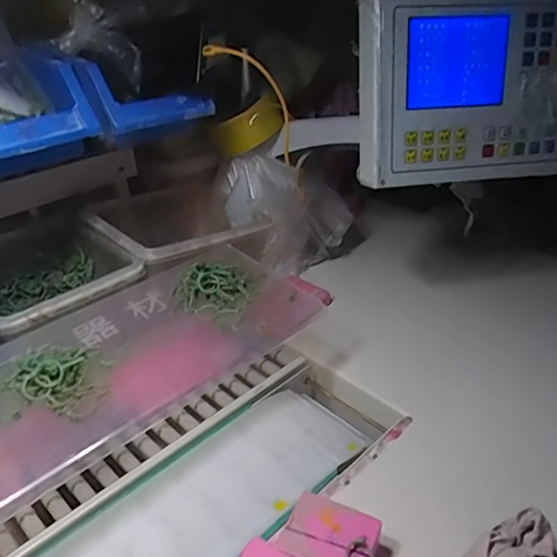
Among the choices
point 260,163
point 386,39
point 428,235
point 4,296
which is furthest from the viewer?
point 428,235

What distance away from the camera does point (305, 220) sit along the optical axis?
2.469ft

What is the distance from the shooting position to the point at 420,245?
0.882 meters

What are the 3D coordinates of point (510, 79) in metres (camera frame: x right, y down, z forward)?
(0.236, -0.202, 0.535)

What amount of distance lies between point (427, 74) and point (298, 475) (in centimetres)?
40.1

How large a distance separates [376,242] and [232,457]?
19.68 inches

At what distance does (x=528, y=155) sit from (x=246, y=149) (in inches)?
13.57

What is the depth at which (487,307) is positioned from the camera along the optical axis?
28.93 inches

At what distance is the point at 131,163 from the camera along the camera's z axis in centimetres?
73.3

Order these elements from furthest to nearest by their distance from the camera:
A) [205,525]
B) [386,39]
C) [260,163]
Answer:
[260,163] > [386,39] > [205,525]

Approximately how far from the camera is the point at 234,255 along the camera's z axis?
2.063 feet

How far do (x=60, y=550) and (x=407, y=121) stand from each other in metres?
0.497

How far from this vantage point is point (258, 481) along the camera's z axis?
17.92 inches

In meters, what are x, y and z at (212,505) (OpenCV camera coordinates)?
(-0.057, 0.196, 0.437)

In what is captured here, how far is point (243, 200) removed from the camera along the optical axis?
27.81 inches

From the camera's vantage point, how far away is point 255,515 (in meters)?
0.431

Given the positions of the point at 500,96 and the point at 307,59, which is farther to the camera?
the point at 307,59

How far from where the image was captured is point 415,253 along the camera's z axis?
0.884 metres

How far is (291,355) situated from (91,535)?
11.28 inches

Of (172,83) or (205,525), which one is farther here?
(172,83)

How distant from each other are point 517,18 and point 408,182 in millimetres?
184

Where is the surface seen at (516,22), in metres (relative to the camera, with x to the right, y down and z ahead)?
(0.232, -0.249, 0.517)

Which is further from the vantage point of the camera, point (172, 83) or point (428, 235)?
point (428, 235)
